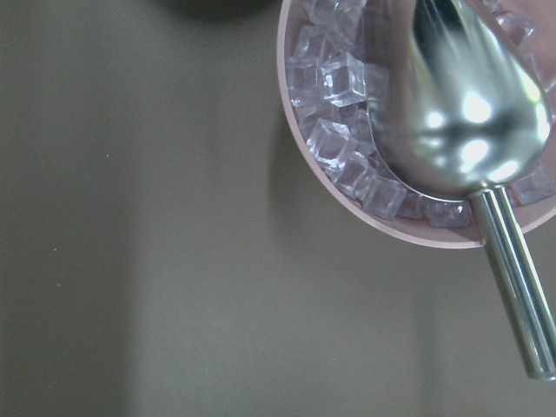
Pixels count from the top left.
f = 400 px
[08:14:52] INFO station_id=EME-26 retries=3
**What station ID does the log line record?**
The station ID recorded is EME-26.

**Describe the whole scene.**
A pink, round-edged container holding clear cubes sits at the upper right on a plain greyish surface. A shiny metal scoop rests over it, with its handle pointing toward the lower right. Much of the surface to the left is empty, apart from a dark shape at the top edge.

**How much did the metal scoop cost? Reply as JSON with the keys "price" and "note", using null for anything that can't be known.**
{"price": null, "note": "The photo can't show what the scoop cost."}

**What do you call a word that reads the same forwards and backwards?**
A palindrome

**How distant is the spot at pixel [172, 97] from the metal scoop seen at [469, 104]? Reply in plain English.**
The distance is about 194 millimeters.

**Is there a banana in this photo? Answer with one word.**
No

